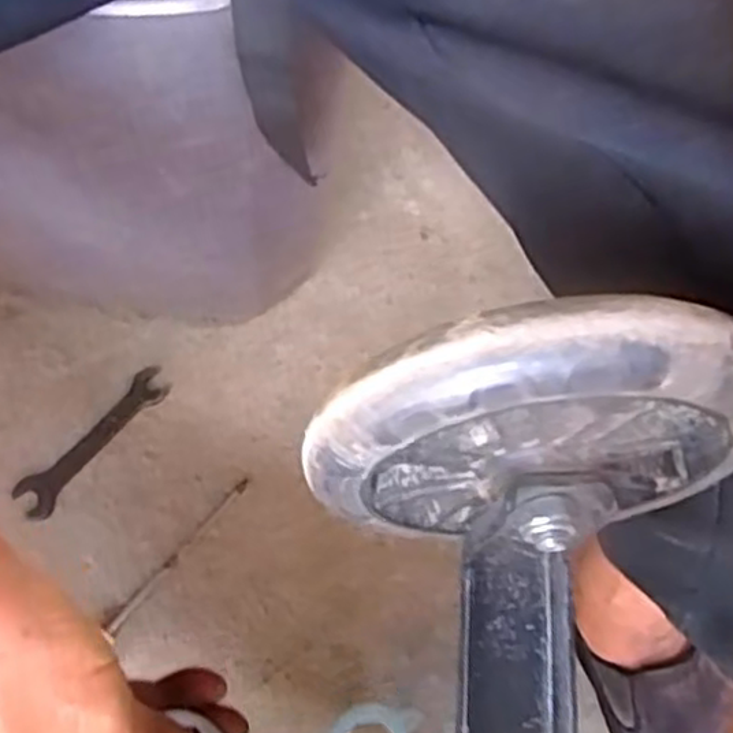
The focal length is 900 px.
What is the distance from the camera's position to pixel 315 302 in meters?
0.712

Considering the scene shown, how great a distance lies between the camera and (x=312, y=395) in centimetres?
68.5

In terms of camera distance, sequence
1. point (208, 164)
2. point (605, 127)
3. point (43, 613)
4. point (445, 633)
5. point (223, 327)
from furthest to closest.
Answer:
point (223, 327) > point (445, 633) > point (208, 164) > point (605, 127) > point (43, 613)

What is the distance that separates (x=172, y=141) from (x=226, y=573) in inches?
11.70

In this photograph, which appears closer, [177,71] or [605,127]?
[605,127]

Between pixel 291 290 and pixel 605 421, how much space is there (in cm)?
53.3

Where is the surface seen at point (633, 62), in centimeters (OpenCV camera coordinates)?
(7.5, -8.6, 27.2)

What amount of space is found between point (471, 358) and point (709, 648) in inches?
14.46

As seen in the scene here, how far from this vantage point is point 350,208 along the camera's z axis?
0.748 meters

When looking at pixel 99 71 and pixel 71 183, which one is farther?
pixel 71 183

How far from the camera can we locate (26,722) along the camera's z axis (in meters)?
0.202

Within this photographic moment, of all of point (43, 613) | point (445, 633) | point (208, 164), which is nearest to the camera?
point (43, 613)

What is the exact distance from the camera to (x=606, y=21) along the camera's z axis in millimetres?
279

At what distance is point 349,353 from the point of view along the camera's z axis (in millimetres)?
699

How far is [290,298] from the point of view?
0.711 meters

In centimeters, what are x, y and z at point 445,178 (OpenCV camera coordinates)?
(6.2, -15.2, 76.2)

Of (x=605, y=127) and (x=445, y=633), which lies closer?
(x=605, y=127)

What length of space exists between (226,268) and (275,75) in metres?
0.229

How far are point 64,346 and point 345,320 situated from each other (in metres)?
0.220

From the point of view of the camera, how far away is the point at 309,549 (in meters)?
0.633

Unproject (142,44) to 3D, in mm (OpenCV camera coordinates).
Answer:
(-106, -150, 428)

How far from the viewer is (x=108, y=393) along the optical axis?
2.208 ft

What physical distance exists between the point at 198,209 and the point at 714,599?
0.354 metres
